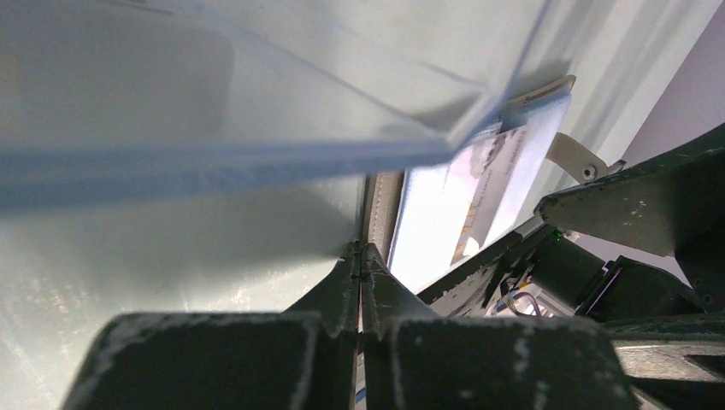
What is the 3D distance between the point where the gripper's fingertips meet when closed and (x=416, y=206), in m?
0.03

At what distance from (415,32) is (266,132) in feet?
0.18

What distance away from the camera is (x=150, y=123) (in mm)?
70

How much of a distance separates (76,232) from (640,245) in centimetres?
23.4

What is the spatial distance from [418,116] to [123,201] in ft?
0.31

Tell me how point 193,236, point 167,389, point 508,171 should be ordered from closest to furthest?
point 167,389 → point 193,236 → point 508,171

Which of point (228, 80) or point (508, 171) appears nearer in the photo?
point (228, 80)

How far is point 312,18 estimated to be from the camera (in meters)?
0.08

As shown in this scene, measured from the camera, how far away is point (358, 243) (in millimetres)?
147

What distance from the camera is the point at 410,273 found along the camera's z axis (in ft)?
0.61

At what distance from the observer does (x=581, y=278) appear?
37.2 centimetres

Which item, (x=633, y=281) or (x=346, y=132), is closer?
(x=346, y=132)

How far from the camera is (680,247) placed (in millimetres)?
186

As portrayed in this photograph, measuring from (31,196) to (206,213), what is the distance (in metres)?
0.03

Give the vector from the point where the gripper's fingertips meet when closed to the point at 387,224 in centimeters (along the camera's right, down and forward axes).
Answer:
(1.1, -1.1, 0.3)

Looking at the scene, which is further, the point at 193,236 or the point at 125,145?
the point at 193,236

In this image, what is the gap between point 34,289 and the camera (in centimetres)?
7.2

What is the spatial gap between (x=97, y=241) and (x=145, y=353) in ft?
0.19

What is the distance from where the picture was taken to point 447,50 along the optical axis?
4.85 inches

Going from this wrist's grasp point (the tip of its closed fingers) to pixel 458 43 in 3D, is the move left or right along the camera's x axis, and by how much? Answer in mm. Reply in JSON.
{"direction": "right", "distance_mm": 34}

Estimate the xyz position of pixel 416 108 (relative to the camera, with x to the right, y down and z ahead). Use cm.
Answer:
(1.8, -3.4, 12.8)

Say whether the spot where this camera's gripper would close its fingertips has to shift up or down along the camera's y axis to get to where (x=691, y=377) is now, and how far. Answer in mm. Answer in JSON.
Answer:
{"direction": "down", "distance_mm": 36}

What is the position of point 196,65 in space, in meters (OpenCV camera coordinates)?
(-0.032, -0.027, 0.070)

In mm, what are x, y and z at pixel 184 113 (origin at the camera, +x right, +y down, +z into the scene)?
(-36, -19, 73)

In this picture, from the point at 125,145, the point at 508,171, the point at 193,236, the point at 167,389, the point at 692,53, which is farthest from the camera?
the point at 692,53

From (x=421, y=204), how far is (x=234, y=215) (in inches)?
3.24

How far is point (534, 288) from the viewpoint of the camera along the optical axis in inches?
16.60
